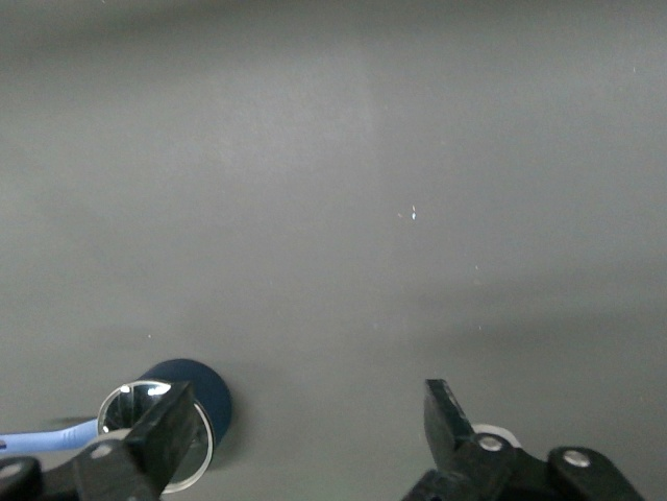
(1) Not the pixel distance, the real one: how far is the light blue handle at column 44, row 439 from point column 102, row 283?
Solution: 234 millimeters.
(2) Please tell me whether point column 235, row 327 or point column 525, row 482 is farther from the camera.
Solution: Point column 235, row 327.
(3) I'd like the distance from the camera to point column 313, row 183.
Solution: 563 millimeters.
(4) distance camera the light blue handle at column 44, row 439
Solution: 576 millimeters.
